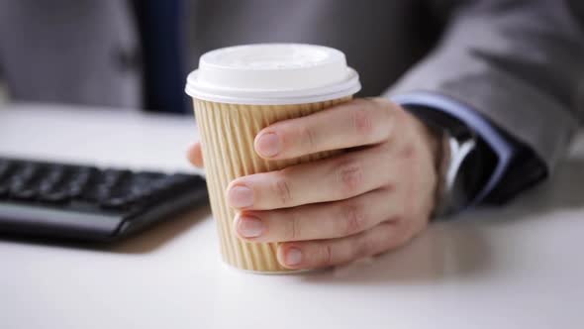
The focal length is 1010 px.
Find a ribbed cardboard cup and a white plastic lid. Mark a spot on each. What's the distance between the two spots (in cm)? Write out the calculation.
Ribbed cardboard cup: pixel (252, 109), depth ≈ 49.5 cm
White plastic lid: pixel (272, 75), depth ≈ 48.9 cm
Offset in the image plane ≈ 1.9 cm
Depth offset = 49.5 - 48.9 = 0.6 cm
Distance = √(offset in the image plane² + depth offset²) = √(1.9² + 0.6²) = 2.0 cm
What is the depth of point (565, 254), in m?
0.55
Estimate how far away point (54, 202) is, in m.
0.58
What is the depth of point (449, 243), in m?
0.57
